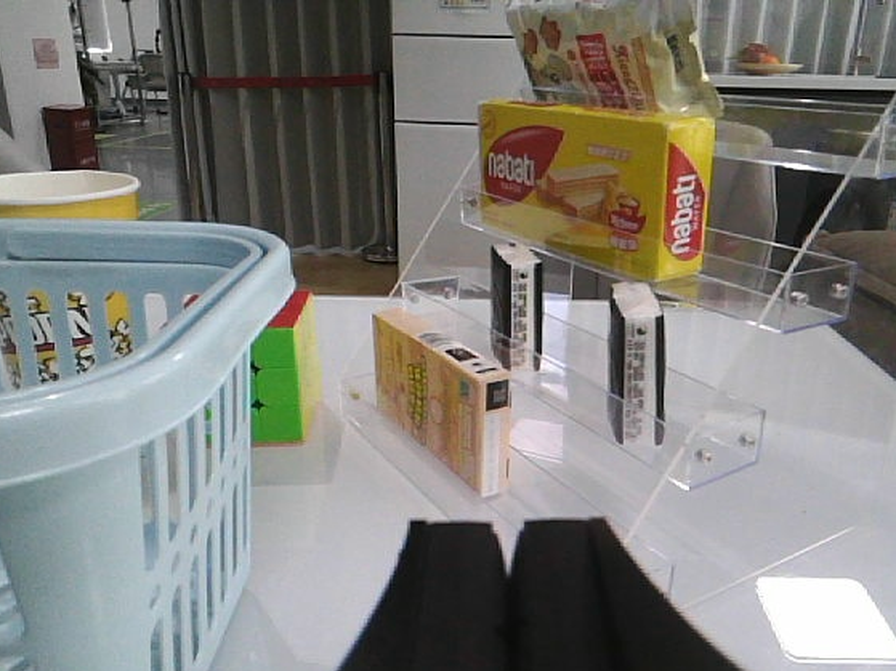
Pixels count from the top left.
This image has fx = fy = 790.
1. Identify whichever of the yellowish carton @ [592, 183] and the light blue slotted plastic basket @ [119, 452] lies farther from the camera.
yellowish carton
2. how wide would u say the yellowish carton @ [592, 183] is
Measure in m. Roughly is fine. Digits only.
0.09
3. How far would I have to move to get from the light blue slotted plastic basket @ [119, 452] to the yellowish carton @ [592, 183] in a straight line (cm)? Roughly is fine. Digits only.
35
